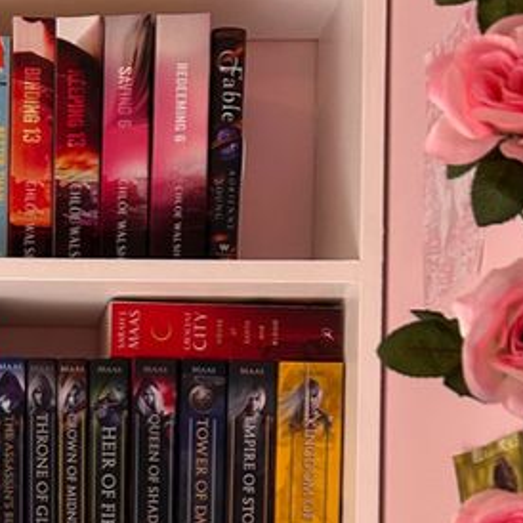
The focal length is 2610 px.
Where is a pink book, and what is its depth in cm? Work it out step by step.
Pixel: (180, 136)
Edge pixels: (178, 260), (184, 16)
Span in the image = √((184 − 178)² + (260 − 16)²) = 244 px
Real span ≈ 21.7 cm
Distance from the camera = focal length × real span ÷ span in the image = 2610 × 21.7 ÷ 244 = 232.1 cm
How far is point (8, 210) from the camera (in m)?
2.335
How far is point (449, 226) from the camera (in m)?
2.229
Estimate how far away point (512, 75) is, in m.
1.831
